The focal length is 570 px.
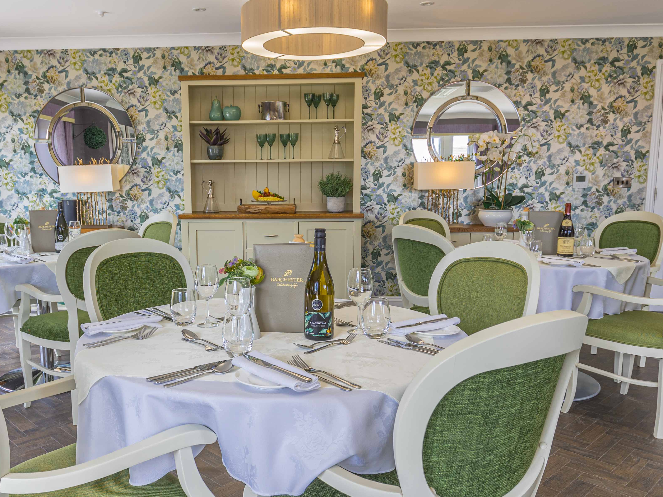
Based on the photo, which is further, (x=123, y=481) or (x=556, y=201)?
(x=556, y=201)

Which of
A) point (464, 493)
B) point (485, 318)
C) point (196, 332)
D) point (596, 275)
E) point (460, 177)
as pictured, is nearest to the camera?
point (464, 493)

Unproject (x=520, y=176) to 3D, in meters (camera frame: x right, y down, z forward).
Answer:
(1.85, -0.70, 5.93)

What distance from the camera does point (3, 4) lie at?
4383 mm

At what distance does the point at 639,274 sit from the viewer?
3506mm

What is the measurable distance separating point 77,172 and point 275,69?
7.13 feet

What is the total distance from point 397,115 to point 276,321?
14.4ft

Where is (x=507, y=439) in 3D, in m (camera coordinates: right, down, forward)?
(0.34, 0.37, 1.13)

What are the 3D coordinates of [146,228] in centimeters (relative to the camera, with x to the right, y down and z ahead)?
(-149, -16, 451)

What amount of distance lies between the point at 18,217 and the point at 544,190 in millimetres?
4985

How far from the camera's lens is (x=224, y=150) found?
574 centimetres

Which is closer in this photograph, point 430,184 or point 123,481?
point 123,481

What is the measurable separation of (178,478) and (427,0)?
4301mm

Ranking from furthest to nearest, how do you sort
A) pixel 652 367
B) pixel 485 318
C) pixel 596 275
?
pixel 652 367, pixel 596 275, pixel 485 318

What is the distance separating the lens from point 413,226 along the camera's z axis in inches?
133

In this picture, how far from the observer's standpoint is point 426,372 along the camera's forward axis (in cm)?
101

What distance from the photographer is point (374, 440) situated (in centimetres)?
131

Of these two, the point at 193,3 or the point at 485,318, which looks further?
the point at 193,3

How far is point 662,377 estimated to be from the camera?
3.00 m

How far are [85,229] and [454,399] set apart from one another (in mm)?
5097

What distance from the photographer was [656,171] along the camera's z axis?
5.93 metres

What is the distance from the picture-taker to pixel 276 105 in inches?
215

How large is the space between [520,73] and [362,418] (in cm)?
528
